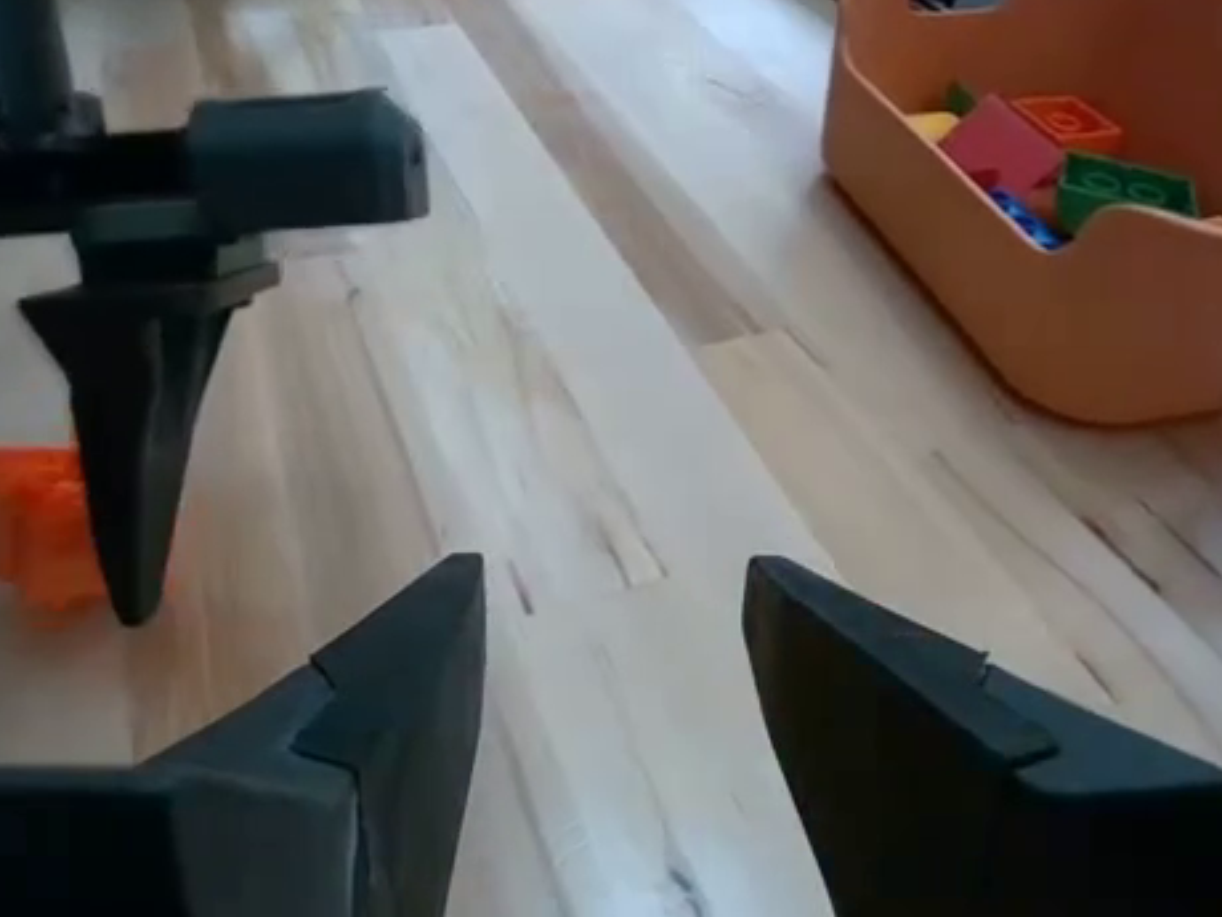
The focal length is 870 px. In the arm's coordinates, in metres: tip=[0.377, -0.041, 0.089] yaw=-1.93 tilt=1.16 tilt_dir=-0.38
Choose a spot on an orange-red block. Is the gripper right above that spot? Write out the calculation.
Orange-red block: pixel (22, 527)
Going straight down, the gripper lands at: (579, 866)
Offset right in the image ≈ -0.120 m
Offset up in the image ≈ 0.055 m
Image right, in the arm's axes = (cos(yaw), sin(yaw)) = (cos(-1.93), sin(-1.93)) = (-0.352, -0.936)
Image up, in the arm's axes = (-sin(yaw), cos(yaw)) = (0.936, -0.352)
Move = offset right × image right + offset up × image up = -0.120 × (-0.352, -0.936) + 0.055 × (0.936, -0.352) = (0.094, 0.093) m
Goal = tip + move = (0.377, -0.041) + (0.094, 0.093) = (0.471, 0.052) m
Distance to move = √(0.094² + 0.093²) = 0.132 m
Lined up (within 0.02 m)? 0.132 ≥ 0.02, so no
